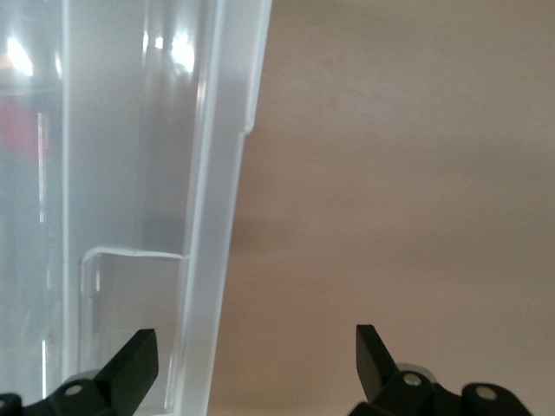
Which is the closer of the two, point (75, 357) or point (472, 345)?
point (75, 357)

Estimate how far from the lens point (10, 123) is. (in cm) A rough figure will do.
26 cm

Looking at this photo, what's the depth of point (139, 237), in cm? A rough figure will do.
30 cm

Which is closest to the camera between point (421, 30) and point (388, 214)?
point (421, 30)

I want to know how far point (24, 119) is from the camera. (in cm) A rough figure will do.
26 cm

